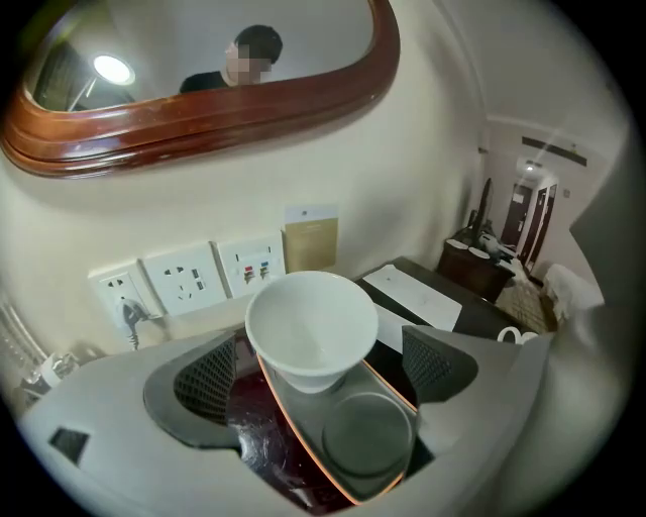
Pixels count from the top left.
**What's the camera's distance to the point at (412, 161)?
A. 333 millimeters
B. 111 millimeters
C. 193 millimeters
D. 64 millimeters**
A

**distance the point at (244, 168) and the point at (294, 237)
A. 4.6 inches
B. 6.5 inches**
A

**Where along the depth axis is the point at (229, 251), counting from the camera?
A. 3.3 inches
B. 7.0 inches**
B

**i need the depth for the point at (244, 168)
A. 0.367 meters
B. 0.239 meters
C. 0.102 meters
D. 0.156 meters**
D

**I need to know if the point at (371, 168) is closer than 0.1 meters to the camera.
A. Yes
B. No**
B

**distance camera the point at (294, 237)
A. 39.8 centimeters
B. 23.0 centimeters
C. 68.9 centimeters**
B

